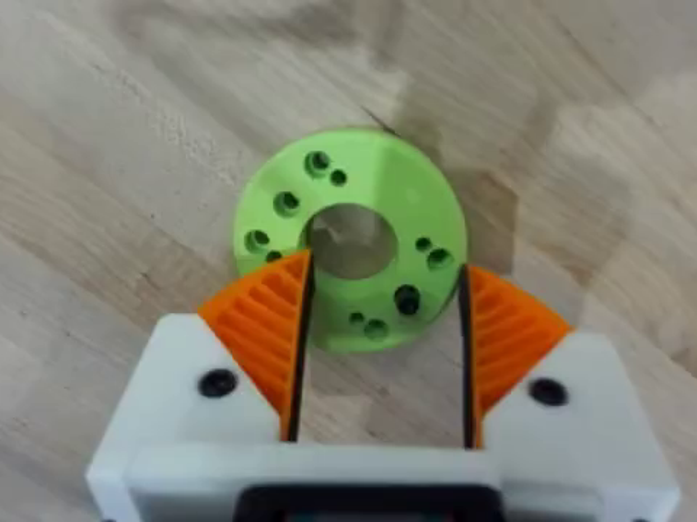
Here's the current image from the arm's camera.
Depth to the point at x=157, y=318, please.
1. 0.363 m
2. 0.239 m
2

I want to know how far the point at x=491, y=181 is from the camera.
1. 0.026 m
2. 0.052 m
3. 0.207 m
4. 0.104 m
3

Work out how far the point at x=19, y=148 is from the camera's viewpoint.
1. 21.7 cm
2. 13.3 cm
1

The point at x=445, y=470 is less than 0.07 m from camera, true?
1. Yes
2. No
2

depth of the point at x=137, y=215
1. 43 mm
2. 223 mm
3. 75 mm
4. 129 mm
2

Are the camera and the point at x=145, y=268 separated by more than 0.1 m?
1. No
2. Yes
2

